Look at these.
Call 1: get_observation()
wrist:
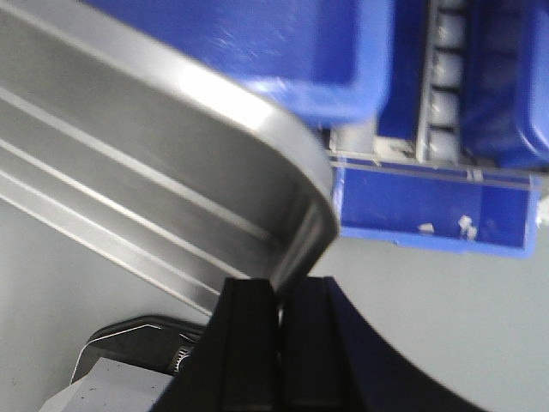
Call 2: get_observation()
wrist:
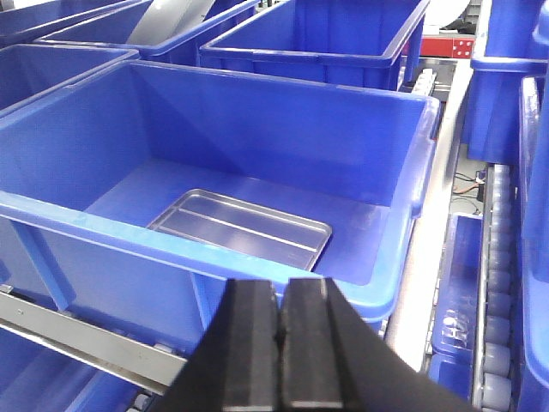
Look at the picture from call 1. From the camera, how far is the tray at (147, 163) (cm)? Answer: 17.2 centimeters.
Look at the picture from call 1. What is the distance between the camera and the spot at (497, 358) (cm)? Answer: 96.1 centimeters.
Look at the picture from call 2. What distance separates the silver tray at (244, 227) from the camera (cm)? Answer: 58.7 centimeters.
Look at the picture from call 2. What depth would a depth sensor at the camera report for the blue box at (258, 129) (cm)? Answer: 62.3 centimeters.
